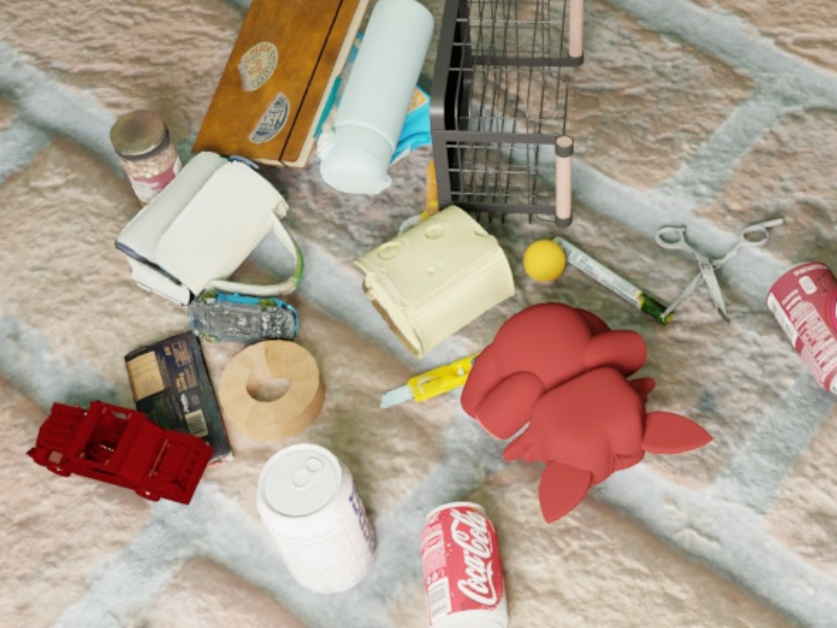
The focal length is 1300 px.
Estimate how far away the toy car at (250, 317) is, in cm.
123.4
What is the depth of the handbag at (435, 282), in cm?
121.6
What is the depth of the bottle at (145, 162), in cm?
131.6
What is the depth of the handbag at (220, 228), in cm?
127.4
